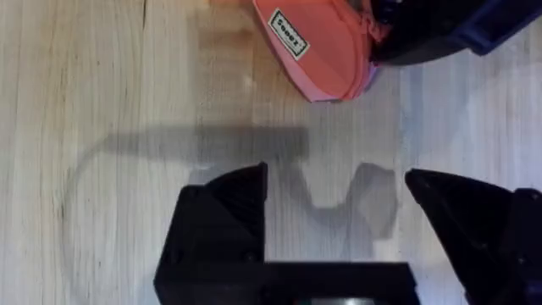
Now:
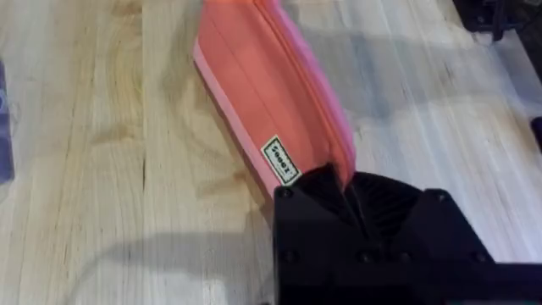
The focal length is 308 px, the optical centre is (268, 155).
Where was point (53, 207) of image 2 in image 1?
[47, 29]
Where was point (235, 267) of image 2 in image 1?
[229, 122]
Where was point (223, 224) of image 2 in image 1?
[223, 79]
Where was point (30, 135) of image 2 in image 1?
out of view
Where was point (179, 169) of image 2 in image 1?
[182, 12]
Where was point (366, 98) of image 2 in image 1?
out of view
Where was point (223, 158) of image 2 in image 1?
[232, 9]
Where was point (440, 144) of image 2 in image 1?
hidden
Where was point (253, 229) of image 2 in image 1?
[253, 89]
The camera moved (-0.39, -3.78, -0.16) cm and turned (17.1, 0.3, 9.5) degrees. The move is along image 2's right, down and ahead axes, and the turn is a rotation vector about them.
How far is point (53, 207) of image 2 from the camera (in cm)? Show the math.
Match in image 1: (47, 29)
Lens distortion: small
Without the rotation = (47, 29) rotated by (-17.1, -0.3, -9.5) degrees = (47, 162)
Shift in y = 162 - 207 = -45 px
Pixels from centre = 162 - 155 = 7 px
Depth = (focal length * move down - pixels from centre * move ahead) / shift = (308 * (-3.78) - 7 * (-0.16)) / (-45) = (-1164.24 - (-1.12)) / (-45) = -1163.12 / (-45) = 25.8 cm
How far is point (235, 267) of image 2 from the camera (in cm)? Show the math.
Match in image 1: (229, 122)
Lens distortion: small
Without the rotation = (229, 122) rotated by (-17.1, -0.3, -9.5) degrees = (229, 222)
Shift in y = 222 - 267 = -45 px
Pixels from centre = 222 - 155 = 67 px
Depth = (focal length * move down - pixels from centre * move ahead) / shift = (308 * (-3.78) - 67 * (-0.16)) / (-45) = (-1164.24 - (-10.72)) / (-45) = -1153.52 / (-45) = 25.6 cm
